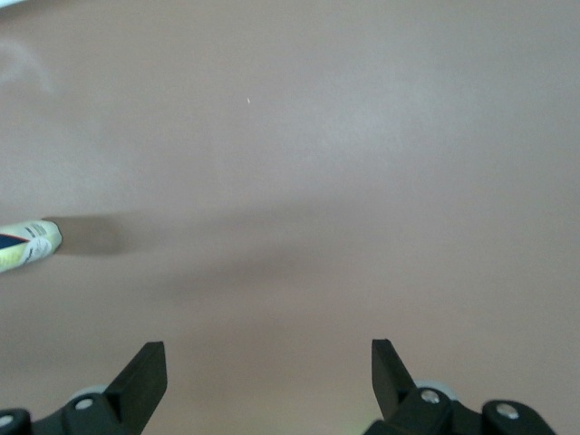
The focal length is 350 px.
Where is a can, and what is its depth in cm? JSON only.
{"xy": [29, 243], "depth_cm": 59.1}
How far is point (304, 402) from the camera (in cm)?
70.7
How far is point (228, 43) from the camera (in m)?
0.599
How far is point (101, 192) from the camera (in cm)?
65.6
